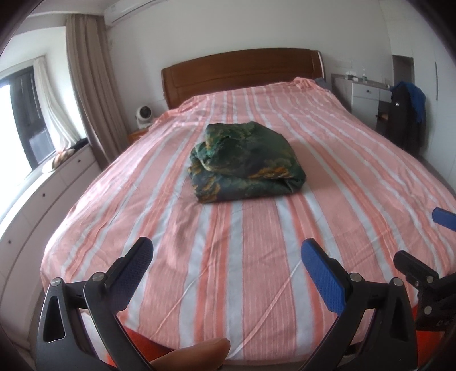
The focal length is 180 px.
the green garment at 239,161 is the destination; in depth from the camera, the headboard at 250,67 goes closer
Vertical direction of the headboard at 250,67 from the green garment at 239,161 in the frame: up
